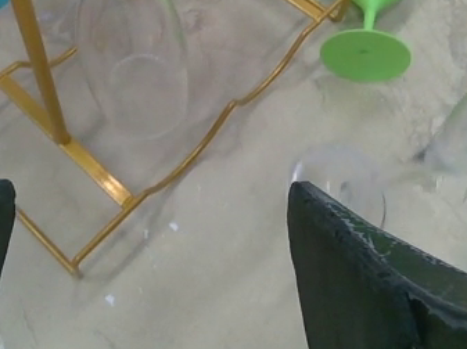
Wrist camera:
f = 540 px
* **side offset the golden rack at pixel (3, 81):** Left: 129 mm.
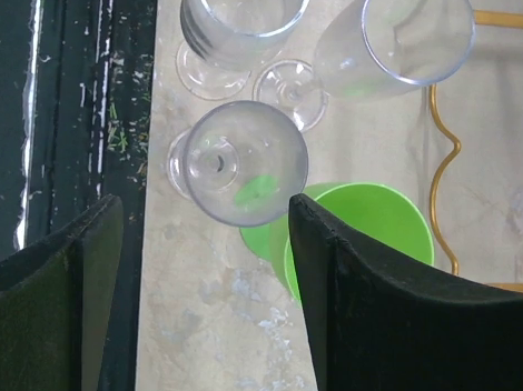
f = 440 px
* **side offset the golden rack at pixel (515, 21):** Right: 266 mm.
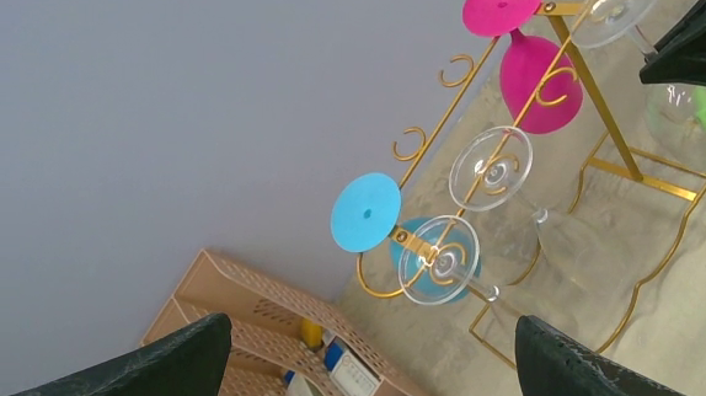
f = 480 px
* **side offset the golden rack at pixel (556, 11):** Right: 139 mm.
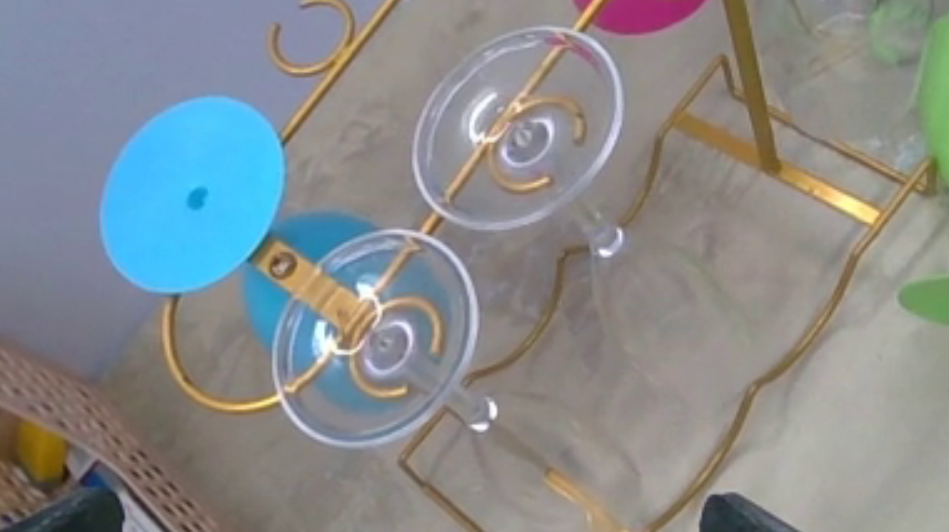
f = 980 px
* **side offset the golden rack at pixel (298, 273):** Left: 46 mm.
